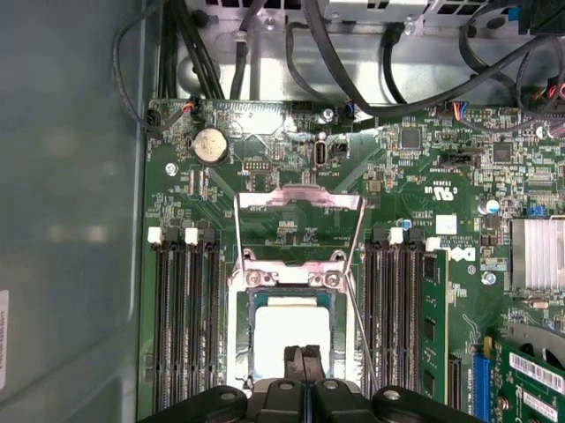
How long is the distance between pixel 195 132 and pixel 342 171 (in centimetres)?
9.2

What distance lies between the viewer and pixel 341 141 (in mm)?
217

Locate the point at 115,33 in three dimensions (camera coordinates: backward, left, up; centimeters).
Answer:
(-17.6, 8.5, 9.3)

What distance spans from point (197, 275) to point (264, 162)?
0.079 metres

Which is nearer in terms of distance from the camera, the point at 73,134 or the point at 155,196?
the point at 73,134

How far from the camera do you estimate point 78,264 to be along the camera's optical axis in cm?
14.6

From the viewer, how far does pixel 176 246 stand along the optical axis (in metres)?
0.197

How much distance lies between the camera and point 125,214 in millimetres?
194

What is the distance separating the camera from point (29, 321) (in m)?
0.117

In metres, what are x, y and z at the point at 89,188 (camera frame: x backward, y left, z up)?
(-0.155, 0.086, 0.013)

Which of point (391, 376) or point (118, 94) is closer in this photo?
point (118, 94)

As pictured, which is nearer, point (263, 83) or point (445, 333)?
point (445, 333)

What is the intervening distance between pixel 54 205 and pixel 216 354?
4.92 inches

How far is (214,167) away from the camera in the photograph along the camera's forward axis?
0.703ft

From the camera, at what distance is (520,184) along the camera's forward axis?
0.218m

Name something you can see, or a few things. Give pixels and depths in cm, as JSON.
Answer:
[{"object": "green motherboard", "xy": [424, 168], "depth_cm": 21.7}, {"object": "socket", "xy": [237, 335], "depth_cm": 20.8}, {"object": "cpu", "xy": [291, 330], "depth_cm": 20.2}]

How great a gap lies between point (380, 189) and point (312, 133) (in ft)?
0.178

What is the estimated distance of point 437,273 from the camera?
0.189m
